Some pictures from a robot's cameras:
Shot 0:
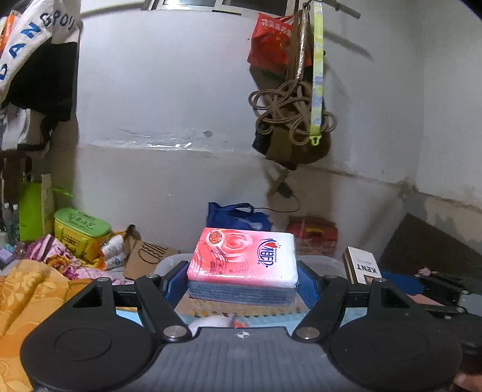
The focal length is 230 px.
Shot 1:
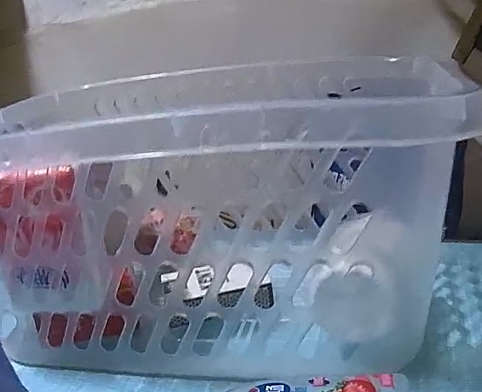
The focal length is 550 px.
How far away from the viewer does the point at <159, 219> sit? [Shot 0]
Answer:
roughly 95.4 cm
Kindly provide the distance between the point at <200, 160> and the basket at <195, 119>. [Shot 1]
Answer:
roughly 1.8 cm
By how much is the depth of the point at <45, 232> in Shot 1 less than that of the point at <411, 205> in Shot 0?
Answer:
81.9 cm
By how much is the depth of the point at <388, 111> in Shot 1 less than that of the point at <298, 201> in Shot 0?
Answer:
82.4 cm
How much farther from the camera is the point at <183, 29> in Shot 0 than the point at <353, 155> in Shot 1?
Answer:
51.2 cm
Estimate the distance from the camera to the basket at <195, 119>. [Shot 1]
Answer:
roughly 19.0 cm
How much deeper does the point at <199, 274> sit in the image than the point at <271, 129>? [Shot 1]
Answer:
roughly 4.5 cm
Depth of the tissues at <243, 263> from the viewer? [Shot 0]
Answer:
roughly 13.8 cm
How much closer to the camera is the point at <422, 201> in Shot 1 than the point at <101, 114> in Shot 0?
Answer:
57.5 cm
